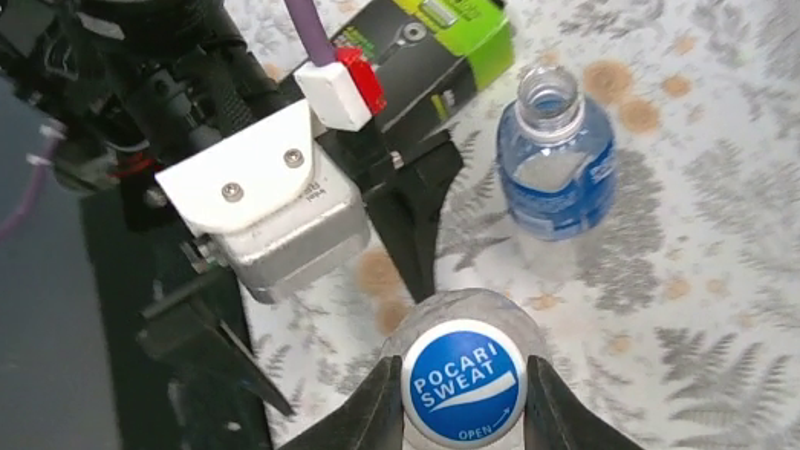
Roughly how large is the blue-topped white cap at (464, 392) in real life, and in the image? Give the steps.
Actual size ≈ 2.8 cm
Edges: (464, 319), (464, 447)
Apparent size = 447 - 319 = 128 px
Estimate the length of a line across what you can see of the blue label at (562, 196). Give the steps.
Actual size ≈ 6.0 cm
Edges: (509, 209), (615, 184)
Apparent size = sqrt((615 - 509)^2 + (209 - 184)^2) = 109 px
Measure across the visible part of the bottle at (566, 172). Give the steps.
Actual size ≈ 6.4 cm
Edges: (499, 172), (615, 172)
Apparent size = 615 - 499 = 116 px
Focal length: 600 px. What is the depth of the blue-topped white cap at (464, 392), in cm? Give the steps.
Depth = focal length * actual size / apparent size = 600 * 2.8 / 128 = 13.1 cm
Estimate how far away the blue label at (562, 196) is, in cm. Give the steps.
Depth = focal length * actual size / apparent size = 600 * 6.0 / 109 = 33.0 cm
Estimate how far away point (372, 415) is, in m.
0.100
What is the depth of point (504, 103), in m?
0.495
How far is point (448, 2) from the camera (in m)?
0.465
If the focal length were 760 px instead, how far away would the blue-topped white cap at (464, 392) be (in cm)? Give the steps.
Depth = focal length * actual size / apparent size = 760 * 2.8 / 128 = 16.6 cm
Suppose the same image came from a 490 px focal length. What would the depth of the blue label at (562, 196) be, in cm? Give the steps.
Depth = focal length * actual size / apparent size = 490 * 6.0 / 109 = 27.0 cm
